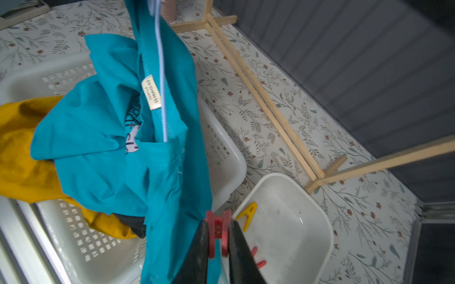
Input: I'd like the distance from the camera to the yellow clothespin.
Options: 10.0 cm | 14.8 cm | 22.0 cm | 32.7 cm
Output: 32.7 cm
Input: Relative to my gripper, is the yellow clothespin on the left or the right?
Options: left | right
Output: right
